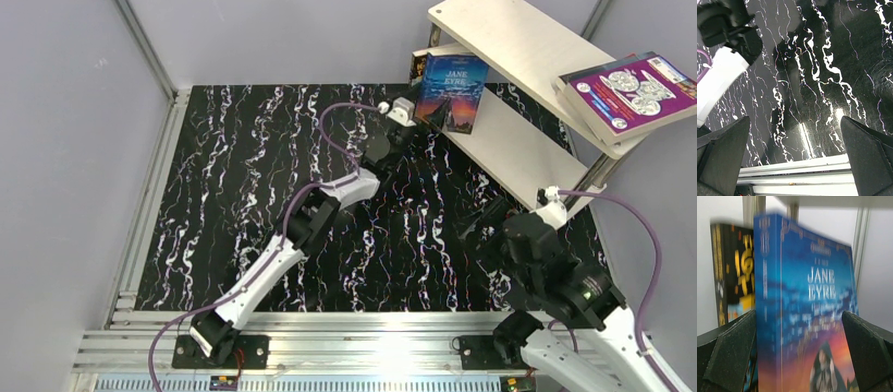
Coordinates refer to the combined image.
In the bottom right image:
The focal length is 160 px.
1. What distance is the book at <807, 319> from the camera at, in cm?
Approximately 16.4 cm.
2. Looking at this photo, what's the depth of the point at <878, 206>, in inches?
Approximately 10.3 in.
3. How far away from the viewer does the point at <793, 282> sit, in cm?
Approximately 14.9 cm.
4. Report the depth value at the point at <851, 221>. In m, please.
Approximately 0.502 m.
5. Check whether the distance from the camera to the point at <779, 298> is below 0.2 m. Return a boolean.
True
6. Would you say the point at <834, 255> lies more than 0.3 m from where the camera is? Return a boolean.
False
